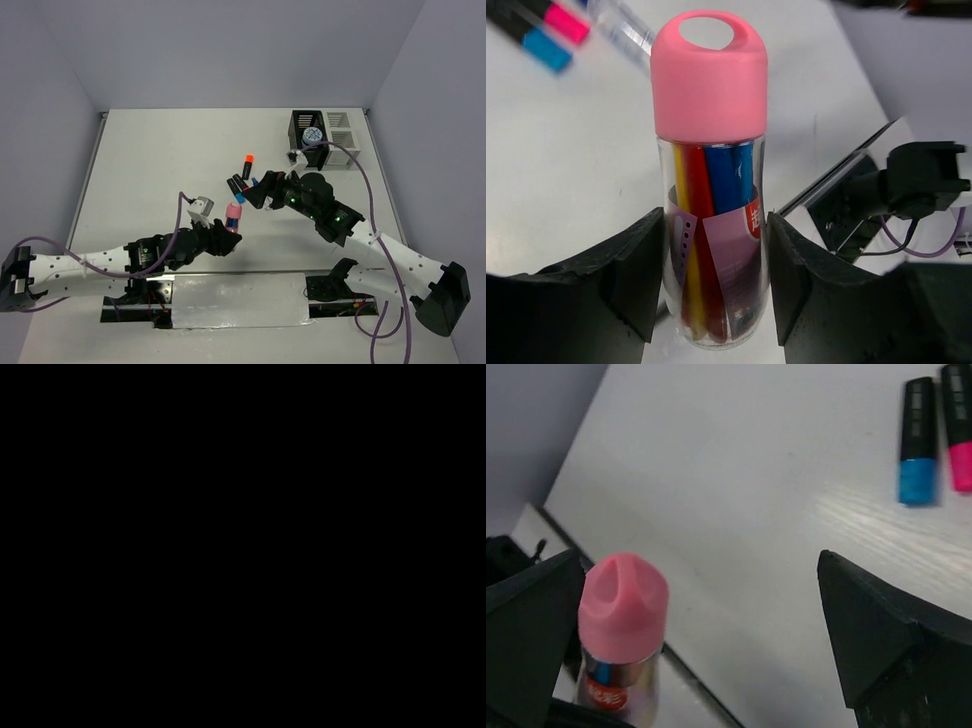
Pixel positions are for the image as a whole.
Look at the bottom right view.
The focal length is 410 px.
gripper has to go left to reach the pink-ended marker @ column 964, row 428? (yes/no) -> No
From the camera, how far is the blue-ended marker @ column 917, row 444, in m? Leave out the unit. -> 0.312
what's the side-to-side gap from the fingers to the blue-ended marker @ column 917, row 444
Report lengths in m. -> 0.160 to the right
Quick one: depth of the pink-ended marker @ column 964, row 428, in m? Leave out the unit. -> 0.293
